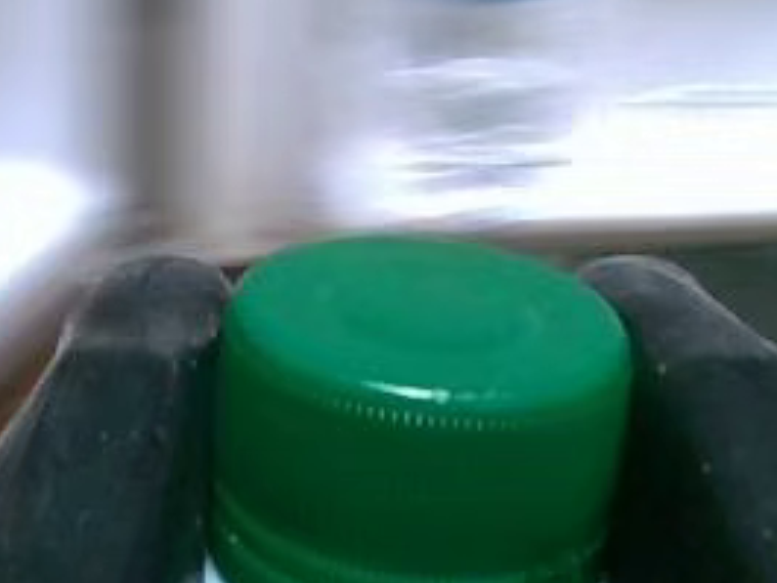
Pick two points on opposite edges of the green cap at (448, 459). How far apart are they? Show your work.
Real size ≈ 2.5 cm
Edge pixels: (217, 436), (616, 476)
Size in the image = sqrt((616 - 217)^2 + (476 - 436)^2) = 401 px
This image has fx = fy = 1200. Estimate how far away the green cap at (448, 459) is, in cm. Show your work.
Depth = focal length * real size / size in the image = 1200 * 2.5 / 401 = 7.5 cm
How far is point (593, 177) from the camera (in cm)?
55.0
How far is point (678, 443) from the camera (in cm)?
7.0
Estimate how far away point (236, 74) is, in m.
0.525
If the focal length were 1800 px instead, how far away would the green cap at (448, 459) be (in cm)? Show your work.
Depth = focal length * real size / size in the image = 1800 * 2.5 / 401 = 11.2 cm
